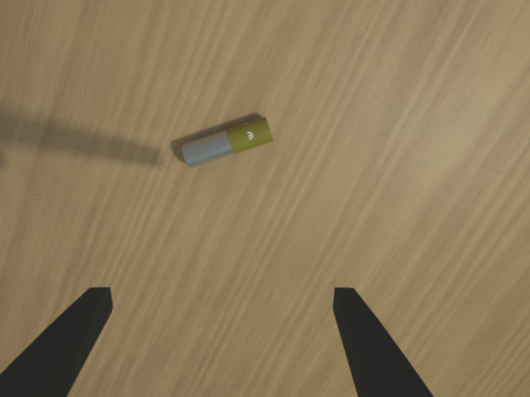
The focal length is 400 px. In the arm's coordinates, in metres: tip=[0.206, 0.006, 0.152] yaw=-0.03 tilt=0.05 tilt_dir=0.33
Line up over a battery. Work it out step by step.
Battery: at (227, 142)
Where the gripper would land: (228, 186)
Error right in the image ≈ 0.000 m
Error up in the image ≈ 0.030 m
Image right, in the arm's axes = (cos(yaw), sin(yaw)) = (cos(-0.03), sin(-0.03)) = (1.000, -0.030)
Image up, in the arm's axes = (-sin(yaw), cos(yaw)) = (0.030, 1.000)
Move = error right * image right + error up * image up = 0.000 * (1.000, -0.030) + 0.030 * (0.030, 1.000) = (0.001, 0.030) m
Target = tip + move = (0.206, 0.006) + (0.001, 0.030) = (0.207, 0.036) m
Length of the move = sqrt(0.001^2 + 0.030^2) = 0.030 m
Lined up to begin with (within 0.02 m)? 0.030 >= 0.02, so no
